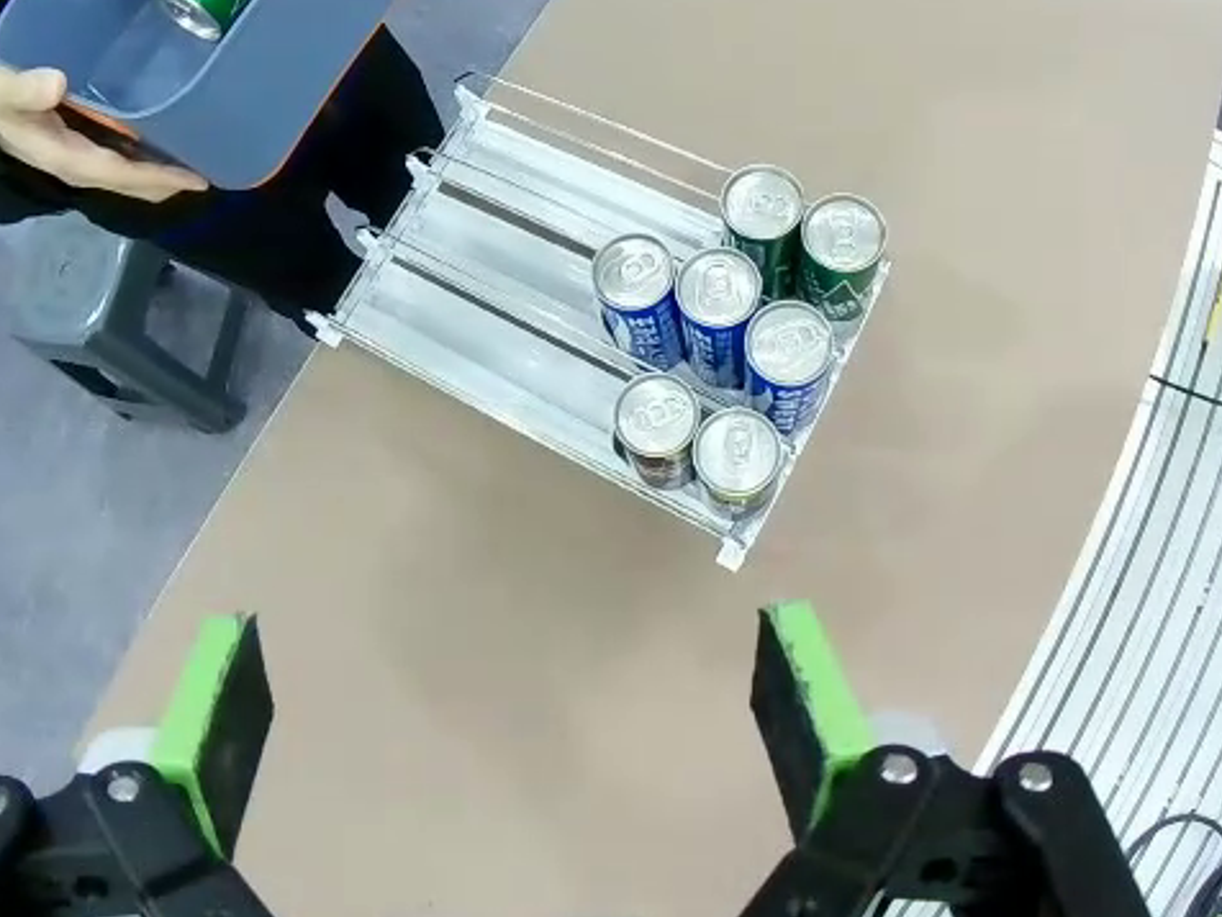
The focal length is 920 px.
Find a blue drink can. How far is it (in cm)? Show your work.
Pixel: (630, 265)
Endpoints: (602, 307), (673, 298)
Size in the image = √((673 − 602)² + (307 − 298)²) = 72 px
Actual size ≈ 4.3 cm
Distance = focal length × actual size ÷ size in the image = 920 × 4.3 ÷ 72 = 54.9 cm
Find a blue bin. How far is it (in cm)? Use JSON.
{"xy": [227, 106], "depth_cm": 43.9}
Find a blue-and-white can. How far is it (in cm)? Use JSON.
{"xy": [791, 337], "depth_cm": 51.4}
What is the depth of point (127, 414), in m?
1.805
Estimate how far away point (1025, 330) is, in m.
0.616
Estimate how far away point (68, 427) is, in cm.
186.3
